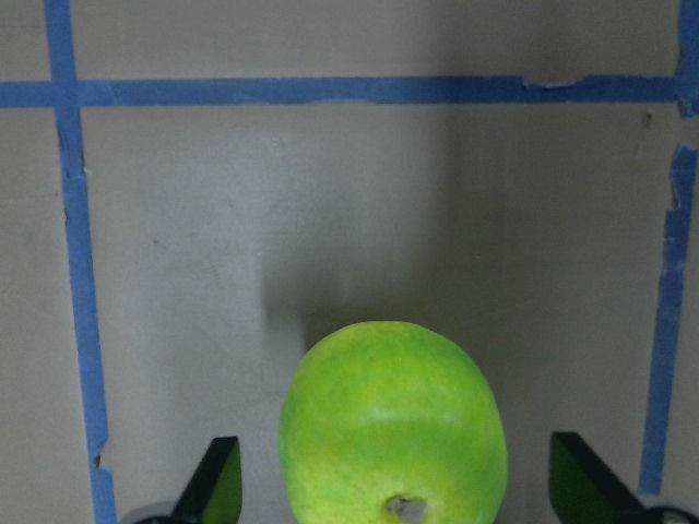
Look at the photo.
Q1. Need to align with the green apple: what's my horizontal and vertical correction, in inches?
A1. 0.0 inches left and 0.3 inches up

